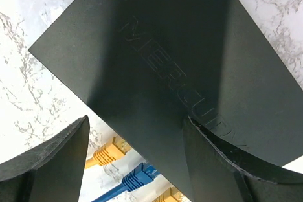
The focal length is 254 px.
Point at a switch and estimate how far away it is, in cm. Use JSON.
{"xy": [191, 37], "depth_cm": 13.0}
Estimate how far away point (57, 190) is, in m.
0.094
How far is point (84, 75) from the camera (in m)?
0.141
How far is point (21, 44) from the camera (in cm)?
16.2
